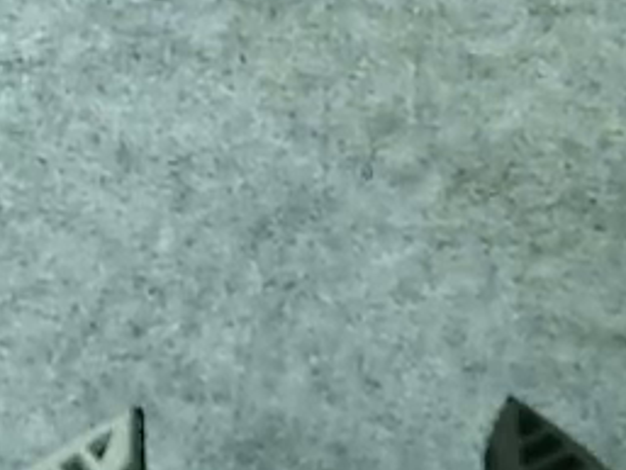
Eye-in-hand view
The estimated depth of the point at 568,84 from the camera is 20.1 cm.
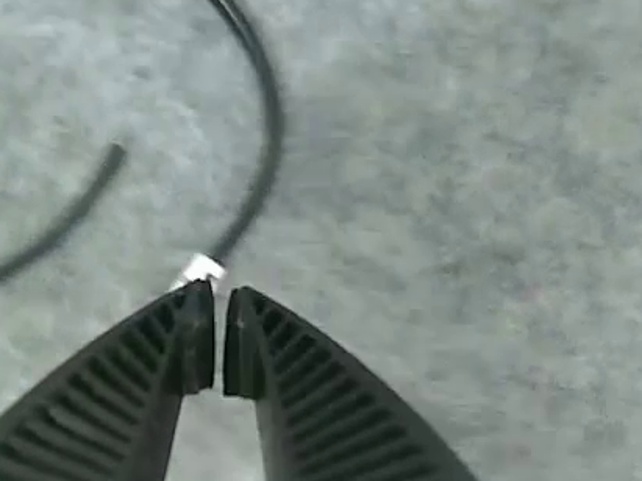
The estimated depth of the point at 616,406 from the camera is 18.8 cm.
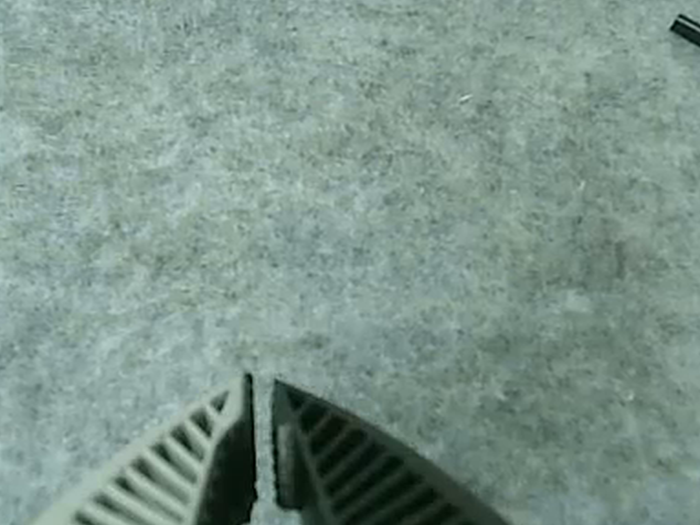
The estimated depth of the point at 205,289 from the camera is 18.1 cm.
